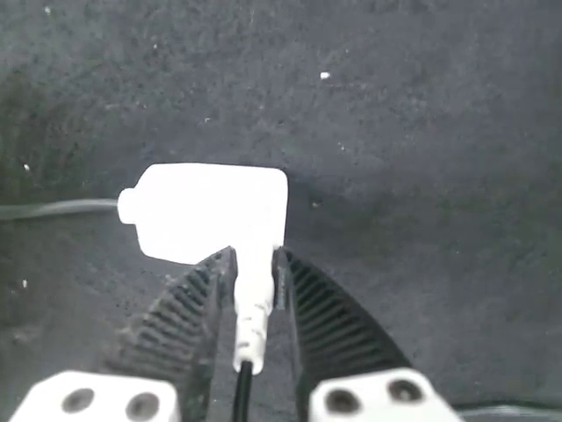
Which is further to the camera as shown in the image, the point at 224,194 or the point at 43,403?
the point at 224,194

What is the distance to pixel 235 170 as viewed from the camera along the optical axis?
0.14 meters

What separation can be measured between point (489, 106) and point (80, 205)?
143 millimetres

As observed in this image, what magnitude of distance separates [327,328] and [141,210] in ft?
0.26

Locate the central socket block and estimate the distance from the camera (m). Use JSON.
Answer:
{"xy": [211, 214], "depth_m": 0.135}

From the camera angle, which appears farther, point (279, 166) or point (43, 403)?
point (279, 166)

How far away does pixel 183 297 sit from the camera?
4.08 inches

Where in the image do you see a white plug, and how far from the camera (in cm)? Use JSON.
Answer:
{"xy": [255, 303], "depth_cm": 12.0}

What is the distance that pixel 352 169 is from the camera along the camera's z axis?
13.3 cm

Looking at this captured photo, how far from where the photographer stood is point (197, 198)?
0.443ft

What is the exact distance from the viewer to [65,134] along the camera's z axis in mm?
134

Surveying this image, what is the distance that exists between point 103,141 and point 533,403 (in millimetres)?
221

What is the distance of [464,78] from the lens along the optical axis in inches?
4.58

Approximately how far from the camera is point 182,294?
10.5cm

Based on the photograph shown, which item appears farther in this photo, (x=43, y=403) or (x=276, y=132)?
(x=276, y=132)

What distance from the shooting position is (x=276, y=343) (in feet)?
0.59

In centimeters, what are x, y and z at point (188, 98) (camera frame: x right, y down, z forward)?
(-2.7, -3.3, 12.5)

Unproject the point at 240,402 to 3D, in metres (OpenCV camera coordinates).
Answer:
(-0.008, 0.046, 0.094)

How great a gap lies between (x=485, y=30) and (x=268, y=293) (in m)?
0.10
